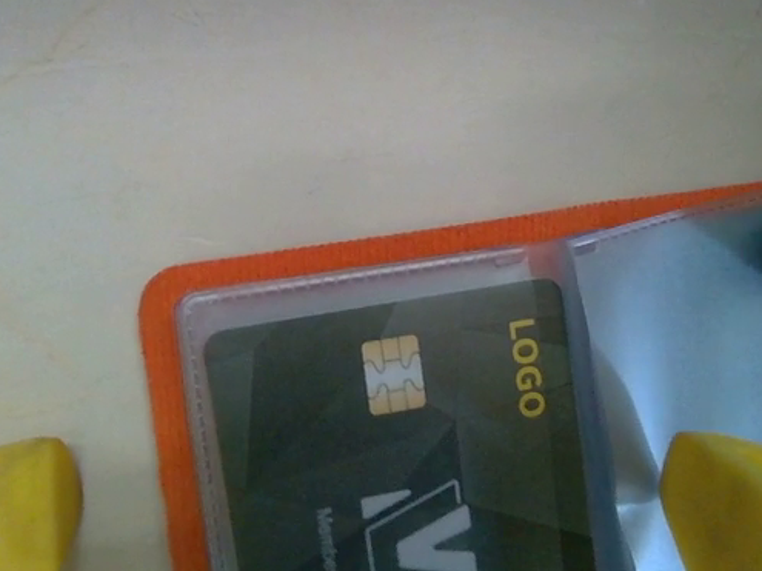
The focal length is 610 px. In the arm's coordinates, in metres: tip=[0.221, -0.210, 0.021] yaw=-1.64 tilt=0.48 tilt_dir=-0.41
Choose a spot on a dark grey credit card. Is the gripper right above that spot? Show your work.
Dark grey credit card: at (402, 445)
Going straight down, the gripper lands at: (365, 464)
Error right in the image ≈ 0.006 m
Error up in the image ≈ 0.002 m
Image right, in the arm's axes = (cos(yaw), sin(yaw)) = (cos(-1.64), sin(-1.64)) = (-0.069, -0.998)
Image up, in the arm's axes = (-sin(yaw), cos(yaw)) = (0.998, -0.069)
Move = error right * image right + error up * image up = 0.006 * (-0.069, -0.998) + 0.002 * (0.998, -0.069) = (0.002, -0.006) m
Target = tip + move = (0.221, -0.210) + (0.002, -0.006) = (0.223, -0.216) m
Length of the move = sqrt(0.002^2 + (-0.006)^2) = 0.006 m
Lined up (within 0.02 m)? 0.006 < 0.02, so yes
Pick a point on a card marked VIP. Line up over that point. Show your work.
Card marked VIP: at (391, 360)
Going straight down, the gripper lands at: (365, 464)
Error right in the image ≈ 0.004 m
Error up in the image ≈ 0.016 m
Image right, in the arm's axes = (cos(yaw), sin(yaw)) = (cos(-1.64), sin(-1.64)) = (-0.069, -0.998)
Image up, in the arm's axes = (-sin(yaw), cos(yaw)) = (0.998, -0.069)
Move = error right * image right + error up * image up = 0.004 * (-0.069, -0.998) + 0.016 * (0.998, -0.069) = (0.016, -0.005) m
Target = tip + move = (0.221, -0.210) + (0.016, -0.005) = (0.237, -0.215) m
Length of the move = sqrt(0.016^2 + (-0.005)^2) = 0.017 m
Lined up before moving (within 0.02 m)? 0.017 < 0.02, so yes
